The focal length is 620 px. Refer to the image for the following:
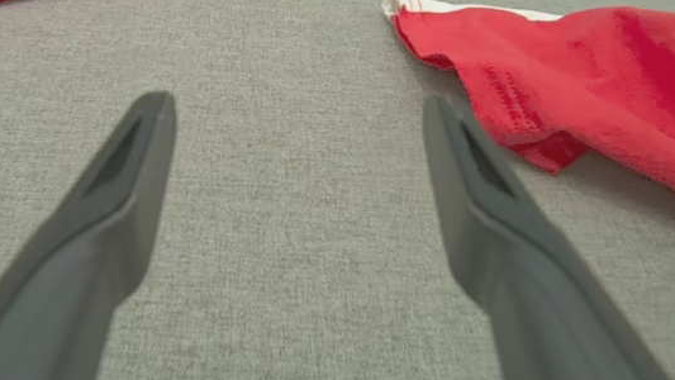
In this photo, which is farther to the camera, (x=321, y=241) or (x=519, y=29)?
(x=519, y=29)

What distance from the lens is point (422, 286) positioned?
210mm

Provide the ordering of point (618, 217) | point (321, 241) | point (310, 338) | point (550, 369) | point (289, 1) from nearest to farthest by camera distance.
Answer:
point (550, 369) → point (310, 338) → point (321, 241) → point (618, 217) → point (289, 1)

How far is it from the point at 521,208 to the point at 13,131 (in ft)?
0.68

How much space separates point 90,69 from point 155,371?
5.56 inches

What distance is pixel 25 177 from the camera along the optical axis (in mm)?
212

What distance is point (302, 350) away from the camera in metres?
0.19

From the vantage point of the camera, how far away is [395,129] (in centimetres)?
25.9

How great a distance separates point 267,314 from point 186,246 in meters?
0.04

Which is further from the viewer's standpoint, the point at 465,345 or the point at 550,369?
the point at 465,345

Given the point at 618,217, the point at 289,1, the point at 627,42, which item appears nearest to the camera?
the point at 618,217

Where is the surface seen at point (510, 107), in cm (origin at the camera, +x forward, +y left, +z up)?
(24.3, -6.6, 3.2)

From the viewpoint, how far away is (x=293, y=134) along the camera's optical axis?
0.25m

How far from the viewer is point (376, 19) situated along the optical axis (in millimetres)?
324

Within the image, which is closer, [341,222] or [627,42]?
[341,222]

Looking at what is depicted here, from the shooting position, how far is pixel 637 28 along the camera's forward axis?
27.5cm

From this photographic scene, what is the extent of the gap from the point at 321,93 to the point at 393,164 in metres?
0.05

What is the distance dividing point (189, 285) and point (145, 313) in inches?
0.62

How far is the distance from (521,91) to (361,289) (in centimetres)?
10.0

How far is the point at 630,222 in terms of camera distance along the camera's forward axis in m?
0.24

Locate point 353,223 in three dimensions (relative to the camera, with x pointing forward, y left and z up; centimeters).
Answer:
(22.2, -0.5, -1.1)

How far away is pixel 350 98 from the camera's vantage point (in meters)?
0.27

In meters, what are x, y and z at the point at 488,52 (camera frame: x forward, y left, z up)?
(0.259, -0.063, 0.058)
